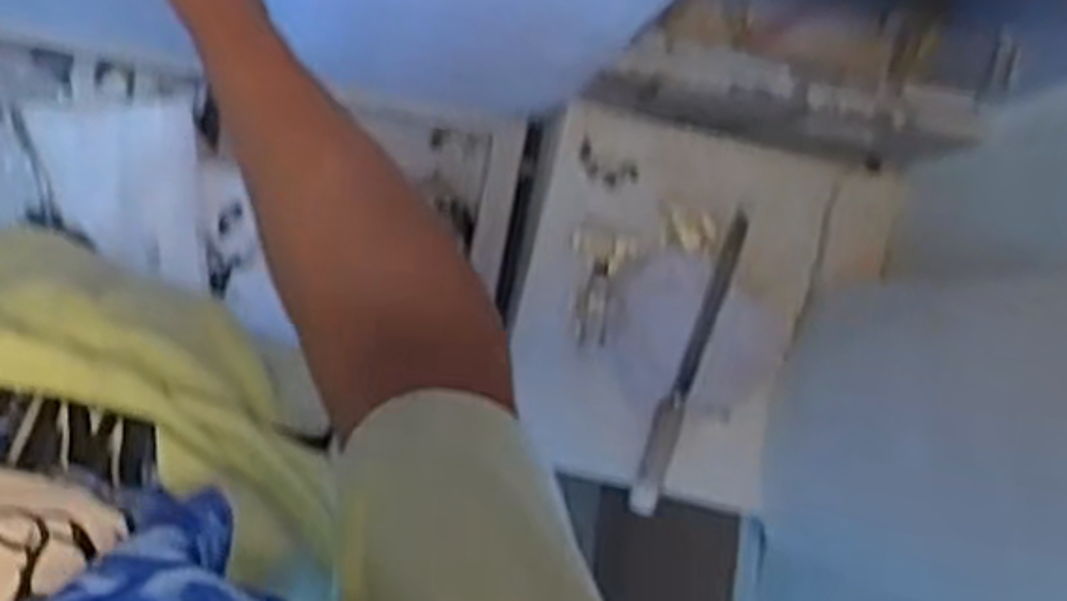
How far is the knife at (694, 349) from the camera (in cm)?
124.9
